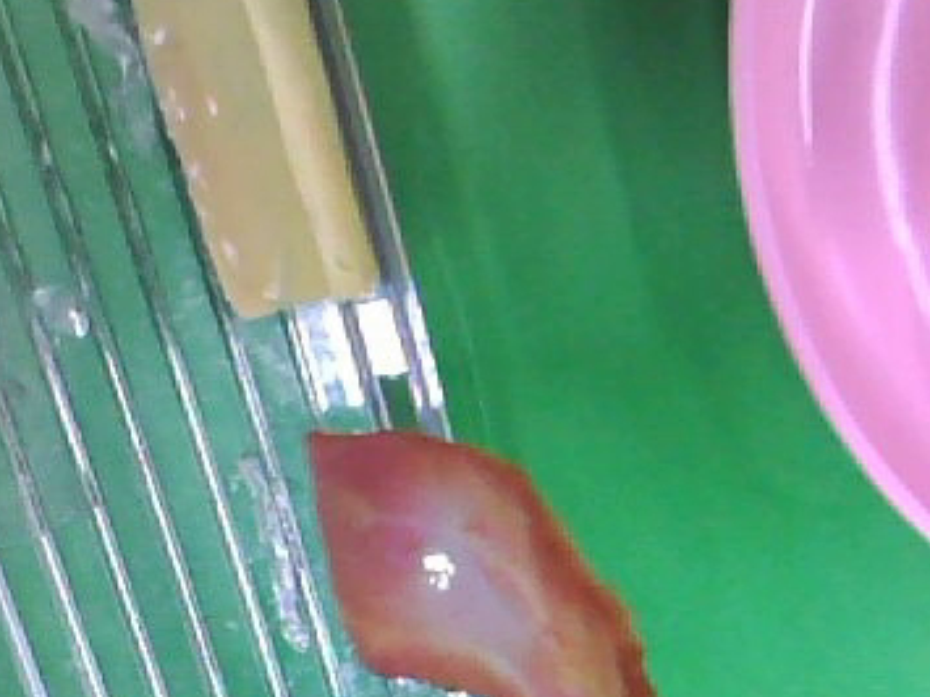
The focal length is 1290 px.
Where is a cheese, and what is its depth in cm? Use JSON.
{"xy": [226, 27], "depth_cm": 21.7}
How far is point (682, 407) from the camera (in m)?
0.245
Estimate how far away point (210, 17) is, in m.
0.217
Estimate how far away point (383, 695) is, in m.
0.255
